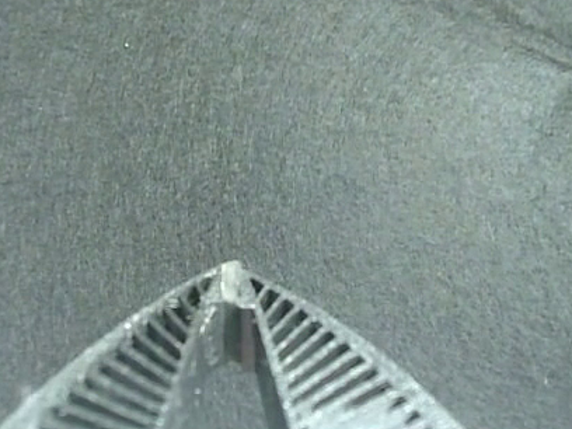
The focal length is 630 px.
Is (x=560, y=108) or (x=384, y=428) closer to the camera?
(x=384, y=428)

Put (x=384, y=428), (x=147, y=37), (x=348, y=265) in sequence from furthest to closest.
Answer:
(x=147, y=37), (x=348, y=265), (x=384, y=428)

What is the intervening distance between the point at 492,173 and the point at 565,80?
0.033 m

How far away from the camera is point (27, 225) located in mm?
185

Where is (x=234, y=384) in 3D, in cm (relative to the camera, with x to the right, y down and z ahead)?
(-1.3, 4.2, 15.9)

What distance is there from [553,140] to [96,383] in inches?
4.93

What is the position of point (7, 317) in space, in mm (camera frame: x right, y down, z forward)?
(-76, 28, 177)

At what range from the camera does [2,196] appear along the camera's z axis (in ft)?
0.620

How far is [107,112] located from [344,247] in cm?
8.4

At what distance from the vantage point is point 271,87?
0.598 feet

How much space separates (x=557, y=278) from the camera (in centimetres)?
15.2

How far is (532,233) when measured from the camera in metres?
0.156

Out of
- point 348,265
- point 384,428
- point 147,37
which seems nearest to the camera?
point 384,428

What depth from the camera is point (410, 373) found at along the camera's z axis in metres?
0.153

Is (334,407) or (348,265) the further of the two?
(348,265)

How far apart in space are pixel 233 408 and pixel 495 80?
0.359 feet

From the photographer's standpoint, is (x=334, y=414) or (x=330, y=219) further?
(x=330, y=219)

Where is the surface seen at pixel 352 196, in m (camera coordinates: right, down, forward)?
(0.018, -0.005, 0.167)

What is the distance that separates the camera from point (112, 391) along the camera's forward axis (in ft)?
0.304

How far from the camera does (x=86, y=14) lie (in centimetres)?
20.3

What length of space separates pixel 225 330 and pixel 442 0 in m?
0.117

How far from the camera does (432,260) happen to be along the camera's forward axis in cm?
15.9

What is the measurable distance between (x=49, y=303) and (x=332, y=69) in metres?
0.102
